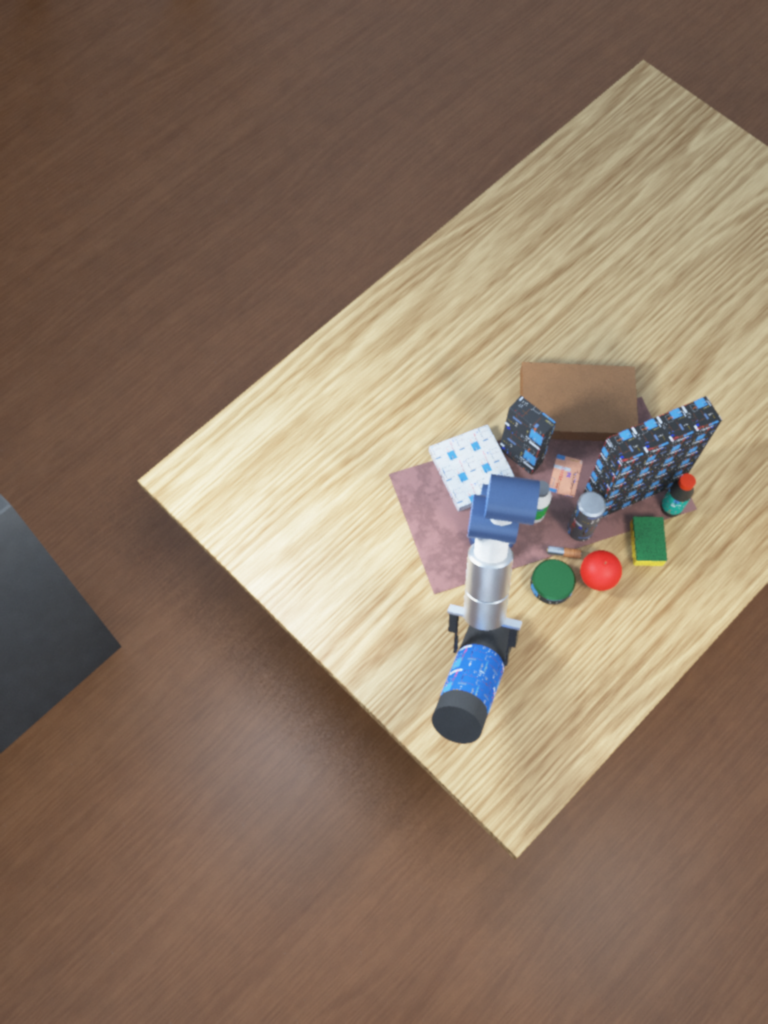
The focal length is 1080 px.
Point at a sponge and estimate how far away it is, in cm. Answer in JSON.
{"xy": [648, 541], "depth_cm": 211.9}
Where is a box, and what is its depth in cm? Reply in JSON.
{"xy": [652, 454], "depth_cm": 195.4}
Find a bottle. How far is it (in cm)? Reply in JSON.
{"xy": [678, 495], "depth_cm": 208.9}
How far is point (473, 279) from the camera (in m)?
2.398
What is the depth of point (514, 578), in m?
2.124
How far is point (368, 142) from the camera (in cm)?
340.9
